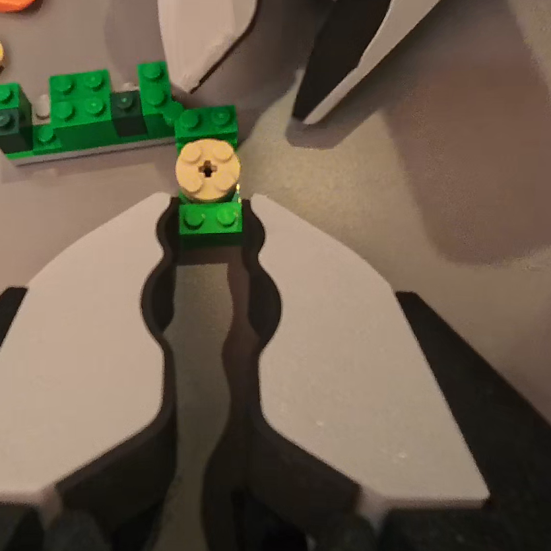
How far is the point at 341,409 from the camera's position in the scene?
0.253 feet

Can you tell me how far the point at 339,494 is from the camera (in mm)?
69

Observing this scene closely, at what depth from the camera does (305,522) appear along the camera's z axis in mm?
77

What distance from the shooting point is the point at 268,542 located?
5.13 inches

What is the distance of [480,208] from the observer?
0.154 metres

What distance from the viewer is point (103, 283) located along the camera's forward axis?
94 millimetres

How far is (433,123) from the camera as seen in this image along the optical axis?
0.517 feet

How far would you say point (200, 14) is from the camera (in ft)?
0.346

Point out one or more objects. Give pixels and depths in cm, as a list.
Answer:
- tan round plate [207, 167]: 13.3 cm
- green brick assembly [80, 115]: 13.0 cm
- grey table [533, 359]: 14.6 cm
